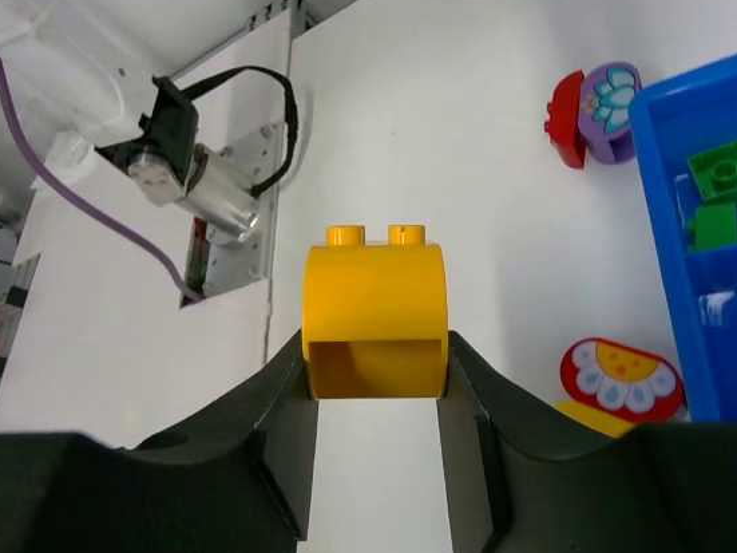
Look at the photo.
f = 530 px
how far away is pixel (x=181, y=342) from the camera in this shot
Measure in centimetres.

55.2 cm.

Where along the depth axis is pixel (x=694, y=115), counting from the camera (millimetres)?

275 mm.

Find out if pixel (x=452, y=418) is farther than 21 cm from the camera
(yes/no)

No.

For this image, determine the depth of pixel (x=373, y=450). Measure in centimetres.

38.2 cm.

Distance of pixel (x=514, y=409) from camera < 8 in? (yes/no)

Yes.

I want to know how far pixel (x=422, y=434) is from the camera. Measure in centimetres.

36.5 cm.

